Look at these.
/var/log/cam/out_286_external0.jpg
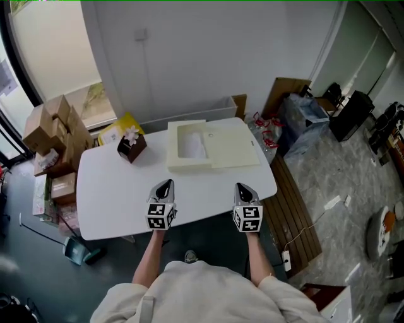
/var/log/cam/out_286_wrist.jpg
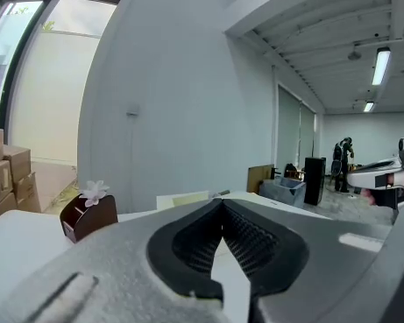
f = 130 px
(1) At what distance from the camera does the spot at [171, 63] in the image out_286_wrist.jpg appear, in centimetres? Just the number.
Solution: 94.0
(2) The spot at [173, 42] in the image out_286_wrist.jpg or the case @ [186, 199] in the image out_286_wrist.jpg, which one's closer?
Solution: case @ [186, 199] in the image out_286_wrist.jpg
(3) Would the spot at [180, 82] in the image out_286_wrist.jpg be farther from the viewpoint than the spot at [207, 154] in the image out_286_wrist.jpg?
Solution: no
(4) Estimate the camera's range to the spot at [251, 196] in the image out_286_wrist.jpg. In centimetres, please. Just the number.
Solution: 73.1
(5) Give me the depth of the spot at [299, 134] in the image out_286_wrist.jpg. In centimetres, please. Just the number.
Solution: 287.7
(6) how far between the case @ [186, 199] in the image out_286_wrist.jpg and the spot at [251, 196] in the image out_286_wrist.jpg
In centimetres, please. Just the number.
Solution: 38.3
